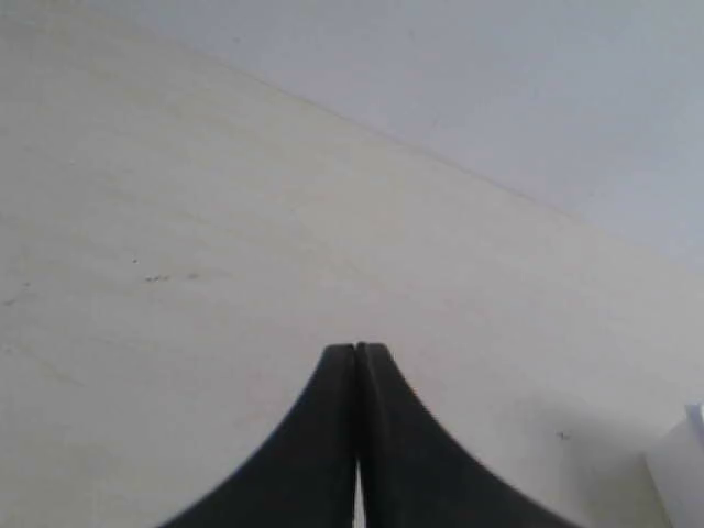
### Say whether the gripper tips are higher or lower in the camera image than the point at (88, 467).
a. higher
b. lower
a. higher

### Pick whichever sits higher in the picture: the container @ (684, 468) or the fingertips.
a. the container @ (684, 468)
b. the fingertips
b. the fingertips

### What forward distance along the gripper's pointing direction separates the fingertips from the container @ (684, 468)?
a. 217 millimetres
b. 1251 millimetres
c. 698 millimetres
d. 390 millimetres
a. 217 millimetres

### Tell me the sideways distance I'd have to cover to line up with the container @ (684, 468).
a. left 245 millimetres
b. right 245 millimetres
b. right 245 millimetres

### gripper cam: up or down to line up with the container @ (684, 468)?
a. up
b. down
b. down

